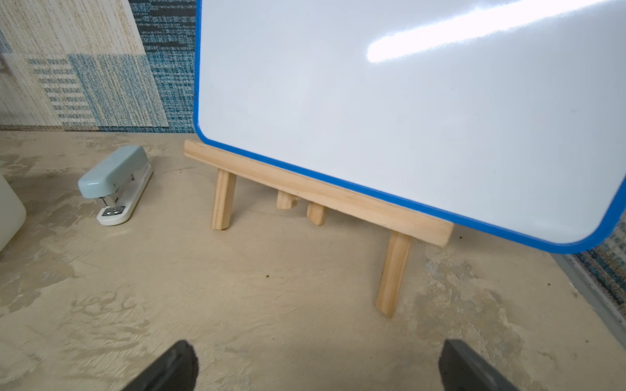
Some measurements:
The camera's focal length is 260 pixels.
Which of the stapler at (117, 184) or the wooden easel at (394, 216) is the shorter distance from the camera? The wooden easel
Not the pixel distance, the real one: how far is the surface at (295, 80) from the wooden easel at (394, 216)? 115 millimetres
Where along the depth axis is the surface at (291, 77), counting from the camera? 196 millimetres
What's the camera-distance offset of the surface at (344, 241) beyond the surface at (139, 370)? 87 millimetres
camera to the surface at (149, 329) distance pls 201 millimetres
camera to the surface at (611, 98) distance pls 124 millimetres
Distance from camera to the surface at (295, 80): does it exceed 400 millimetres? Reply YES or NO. NO
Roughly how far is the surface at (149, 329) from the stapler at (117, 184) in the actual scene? 156 millimetres
